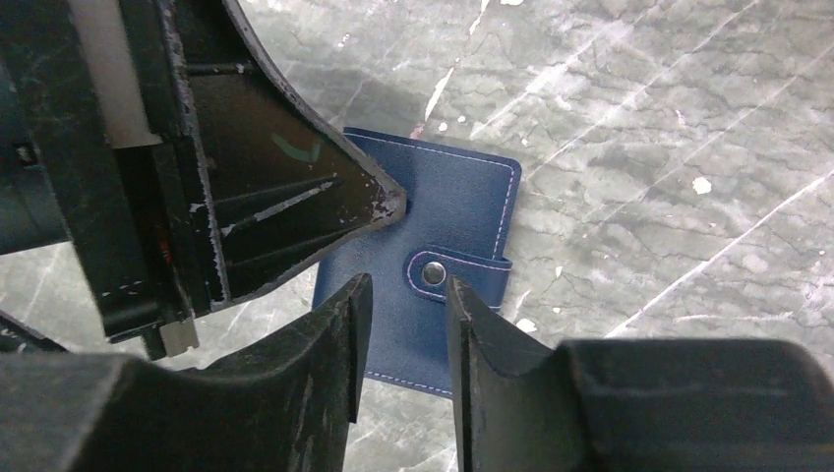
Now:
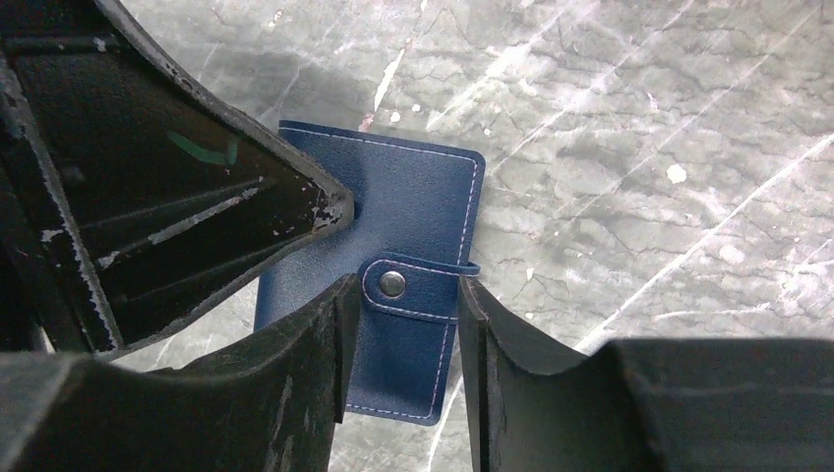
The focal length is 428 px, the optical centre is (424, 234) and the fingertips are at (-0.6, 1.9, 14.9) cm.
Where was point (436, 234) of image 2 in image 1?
[474, 231]
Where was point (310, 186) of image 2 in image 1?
[372, 183]
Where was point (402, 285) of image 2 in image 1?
[442, 274]
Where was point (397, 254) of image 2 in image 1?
[439, 247]
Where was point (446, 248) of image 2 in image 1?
[482, 244]
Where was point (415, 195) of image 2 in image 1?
[458, 195]
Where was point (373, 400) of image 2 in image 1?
[411, 374]
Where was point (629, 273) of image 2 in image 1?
[653, 276]
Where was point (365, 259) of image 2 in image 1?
[411, 250]
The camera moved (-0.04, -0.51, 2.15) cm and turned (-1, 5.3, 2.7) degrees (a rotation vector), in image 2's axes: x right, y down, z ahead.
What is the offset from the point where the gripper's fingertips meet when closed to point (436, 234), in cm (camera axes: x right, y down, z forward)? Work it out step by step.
Same point in image 1: (474, 231)
Lens distortion: small
Corrected for the turn = (474, 231) rotated by (1, -5.3, -2.7) degrees = (434, 222)
Disparity in y = 222 - 234 = -12 px
Pixels from centre = 222 - 234 = -12 px
Depth = (focal length * move down - pixels from centre * move ahead) / disparity = (428 * (-0.51) - (-12) * 2.15) / (-12) = (-218.28 - (-25.8)) / (-12) = -192.48 / (-12) = 16.0 cm
Right of the camera = (x - centre x) * depth / focal length = (436 - 424) * 16.0 / 428 = 0.4 cm
Down from the camera = (y - centre y) * depth / focal length = (234 - 234) * 16.0 / 428 = 0.0 cm
Offset = (right, down, depth) - fingertips = (0.4, 0.0, 16.0) - (-0.6, 1.9, 14.9) = (1.0, -1.9, 1.1) cm
Is that point where the fingertips would close? no
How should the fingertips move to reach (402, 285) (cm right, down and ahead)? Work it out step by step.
Same point in image 1: (442, 274)
Lens distortion: small
Corrected for the turn = (442, 274) rotated by (1, -5.3, -2.7) degrees = (404, 267)
Disparity in y = 267 - 285 = -18 px
Pixels from centre = 267 - 234 = 33 px
Depth = (focal length * move down - pixels from centre * move ahead) / disparity = (428 * (-0.51) - 33 * 2.15) / (-18) = (-218.28 - 70.95) / (-18) = -289.23 / (-18) = 16.1 cm
Right of the camera = (x - centre x) * depth / focal length = (402 - 424) * 16.1 / 428 = -0.8 cm
Down from the camera = (y - centre y) * depth / focal length = (285 - 234) * 16.1 / 428 = 1.9 cm
Offset = (right, down, depth) - fingertips = (-0.8, 1.9, 16.1) - (-0.6, 1.9, 14.9) = (-0.2, 0.0, 1.2) cm
Is that point where the fingertips would close? maybe
